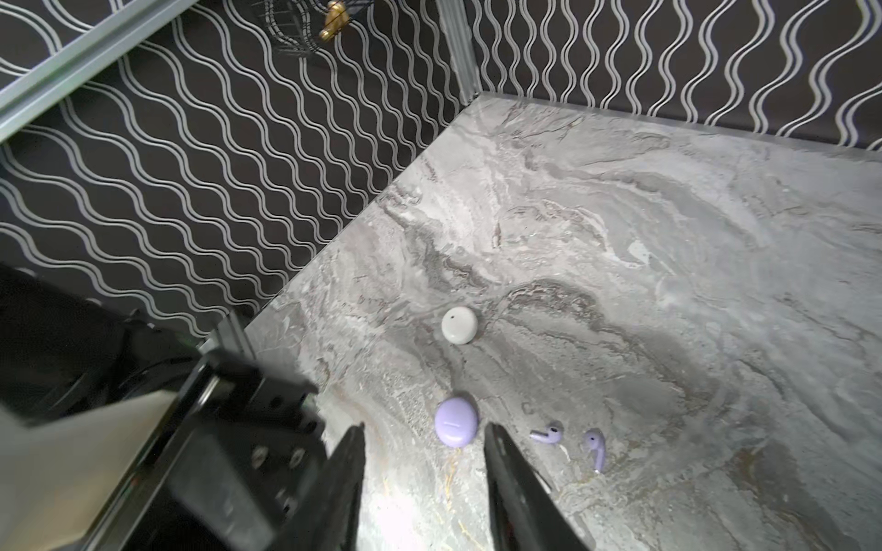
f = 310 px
Q1. Width of the round white case at x=460, y=325 please.
(A) 2.8 centimeters
(B) 0.9 centimeters
(C) 1.6 centimeters
(D) 5.1 centimeters
A1. (D)

Q2. Give the depth of the shut lavender case at x=456, y=424 relative to the camera.
(A) 34.4 centimeters
(B) 64.6 centimeters
A2. (A)

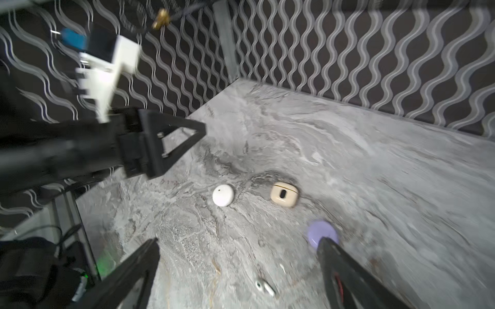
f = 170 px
Q3. Give the depth of the round white case at x=223, y=195 relative to the camera.
(A) 13.8 centimeters
(B) 38.4 centimeters
(C) 23.0 centimeters
A3. (B)

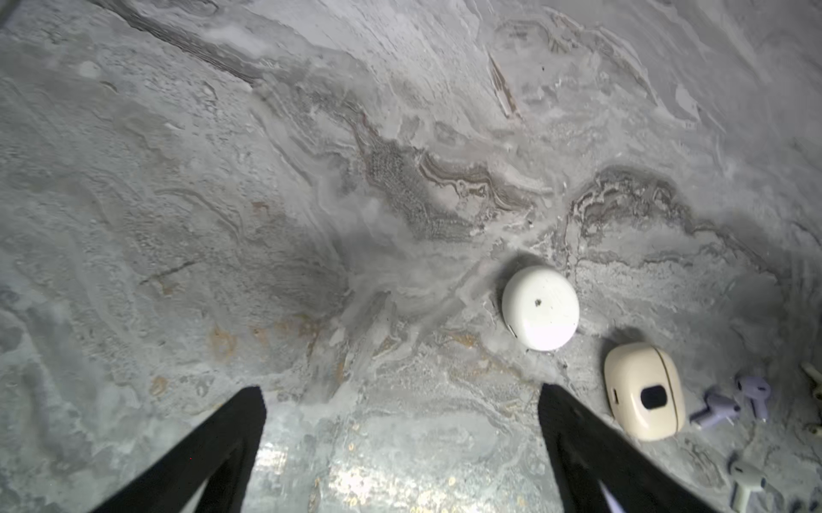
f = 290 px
Q4. Give the depth of the white case at x=540, y=309 relative to the camera.
(A) 17.5 centimeters
(B) 37.6 centimeters
A4. (A)

